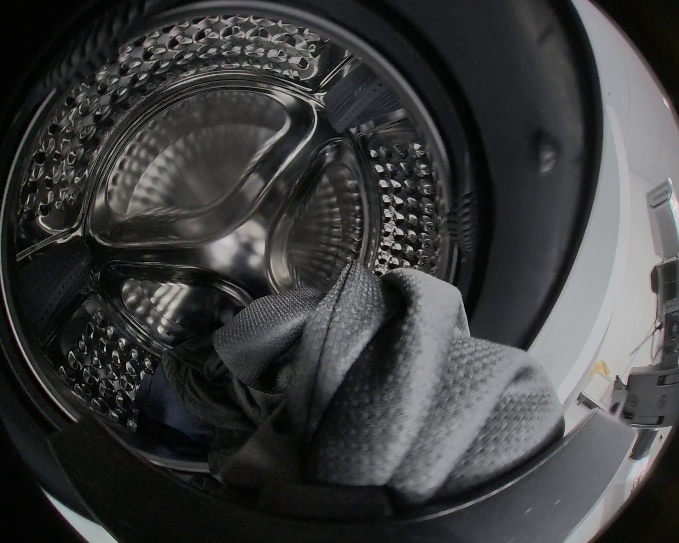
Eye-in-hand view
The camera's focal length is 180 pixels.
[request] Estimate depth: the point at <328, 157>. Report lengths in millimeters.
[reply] 269 millimeters
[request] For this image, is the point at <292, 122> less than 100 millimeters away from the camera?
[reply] No
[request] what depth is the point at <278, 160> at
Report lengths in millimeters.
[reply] 220 millimeters
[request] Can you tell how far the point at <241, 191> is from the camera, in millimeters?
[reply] 206 millimeters
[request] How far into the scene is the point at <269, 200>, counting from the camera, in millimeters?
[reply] 230 millimeters
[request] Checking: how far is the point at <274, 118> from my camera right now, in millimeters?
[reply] 207 millimeters
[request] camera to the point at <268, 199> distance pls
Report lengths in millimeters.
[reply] 229 millimeters
